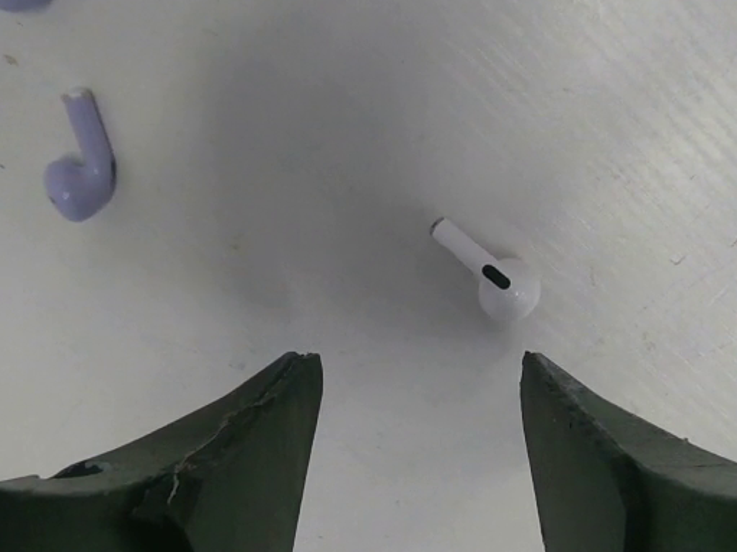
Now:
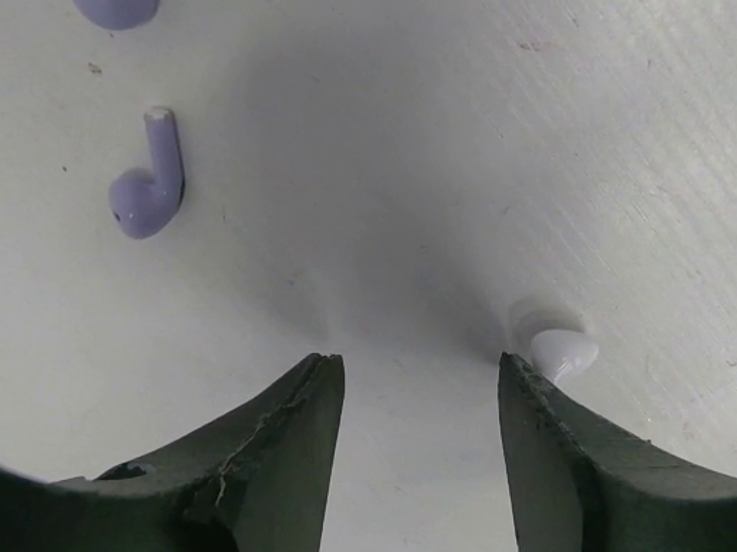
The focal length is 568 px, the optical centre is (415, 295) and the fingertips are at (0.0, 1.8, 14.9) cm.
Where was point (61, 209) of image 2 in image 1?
[4, 206]
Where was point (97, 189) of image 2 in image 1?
[33, 179]
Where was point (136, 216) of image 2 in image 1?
[71, 199]
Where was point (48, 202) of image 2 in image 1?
out of view
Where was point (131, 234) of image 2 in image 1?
[70, 217]
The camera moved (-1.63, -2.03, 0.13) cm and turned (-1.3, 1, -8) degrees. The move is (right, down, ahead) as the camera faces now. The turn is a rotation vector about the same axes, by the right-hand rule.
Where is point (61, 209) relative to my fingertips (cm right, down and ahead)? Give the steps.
Same point in image 1: (4, 206)
Lens distortion: small
Without the rotation = (4, 206) rotated by (1.3, -1, 8) degrees = (4, 133)
Parallax in y = 133 - 209 = -76 px
Pixels from centre = 133 - 295 = -162 px
Depth = (focal length * move down - pixels from centre * move ahead) / parallax = (568 * (-2.03) - (-162) * 0.13) / (-76) = (-1153.04 - (-21.06)) / (-76) = -1131.98 / (-76) = 14.9 cm
Right of the camera = (x - centre x) * depth / focal length = (61 - 415) * 14.9 / 568 = -9.3 cm
Down from the camera = (y - centre y) * depth / focal length = (209 - 295) * 14.9 / 568 = -2.3 cm
From the fingertips = (right, down, depth) - fingertips = (-9.3, -2.3, 14.9) - (0.0, 1.8, 14.9) = (-9.3, -4.1, 0.0) cm
If I closed now, would that point be between the fingertips? no
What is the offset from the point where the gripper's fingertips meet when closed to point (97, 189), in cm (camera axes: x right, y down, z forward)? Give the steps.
Same point in image 1: (33, 179)
Lens distortion: small
Without the rotation = (33, 179) rotated by (1.3, -1, 8) degrees = (37, 110)
Parallax in y = 110 - 189 = -79 px
Pixels from centre = 110 - 295 = -185 px
Depth = (focal length * move down - pixels from centre * move ahead) / parallax = (568 * (-2.03) - (-185) * 0.13) / (-79) = (-1153.04 - (-24.05)) / (-79) = -1128.99 / (-79) = 14.3 cm
Right of the camera = (x - centre x) * depth / focal length = (97 - 415) * 14.3 / 568 = -8.0 cm
Down from the camera = (y - centre y) * depth / focal length = (189 - 295) * 14.3 / 568 = -2.7 cm
From the fingertips = (right, down, depth) - fingertips = (-8.0, -2.7, 14.3) - (0.0, 1.8, 14.9) = (-8.0, -4.5, -0.6) cm
If I closed now, would that point be between the fingertips? no
